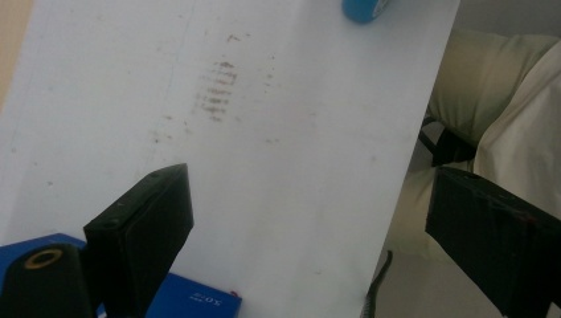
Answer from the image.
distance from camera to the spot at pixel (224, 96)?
Approximately 34.3 centimeters.
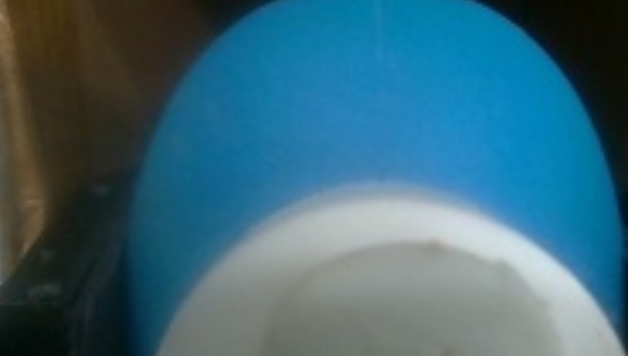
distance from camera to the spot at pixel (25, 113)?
Approximately 7.5 centimeters.
